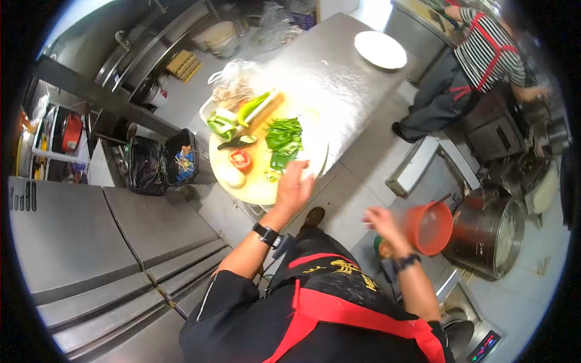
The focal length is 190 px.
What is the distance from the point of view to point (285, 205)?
1.369 ft

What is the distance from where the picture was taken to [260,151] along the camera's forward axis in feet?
2.00

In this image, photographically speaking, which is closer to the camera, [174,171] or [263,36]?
[174,171]

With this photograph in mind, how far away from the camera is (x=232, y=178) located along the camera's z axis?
60.1cm

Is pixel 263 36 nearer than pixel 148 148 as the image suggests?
No

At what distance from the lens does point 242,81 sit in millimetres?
510

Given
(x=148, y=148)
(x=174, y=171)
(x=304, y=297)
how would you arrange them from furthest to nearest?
(x=174, y=171) > (x=148, y=148) > (x=304, y=297)

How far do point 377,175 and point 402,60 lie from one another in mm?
1020

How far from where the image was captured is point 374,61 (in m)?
0.59

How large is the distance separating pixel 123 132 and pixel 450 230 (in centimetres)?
330.9

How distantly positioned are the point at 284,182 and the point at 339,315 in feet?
1.02

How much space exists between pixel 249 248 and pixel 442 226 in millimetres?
1408

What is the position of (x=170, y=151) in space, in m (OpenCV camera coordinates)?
(-0.945, -0.248, 1.191)

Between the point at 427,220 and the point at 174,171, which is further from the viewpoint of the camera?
the point at 174,171

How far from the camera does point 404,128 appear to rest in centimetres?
130.3

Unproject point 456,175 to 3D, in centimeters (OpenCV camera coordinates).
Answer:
(154.8, -7.8, 125.3)

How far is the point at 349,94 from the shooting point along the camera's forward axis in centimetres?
62.9

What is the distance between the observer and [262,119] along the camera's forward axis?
620 millimetres

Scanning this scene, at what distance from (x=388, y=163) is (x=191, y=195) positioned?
5.625 ft

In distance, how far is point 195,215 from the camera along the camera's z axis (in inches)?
49.22

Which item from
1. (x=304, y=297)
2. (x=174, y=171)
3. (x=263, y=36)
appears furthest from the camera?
(x=263, y=36)

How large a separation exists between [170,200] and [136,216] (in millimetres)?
367

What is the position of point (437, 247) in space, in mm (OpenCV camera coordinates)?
(1182, 521, 1116)
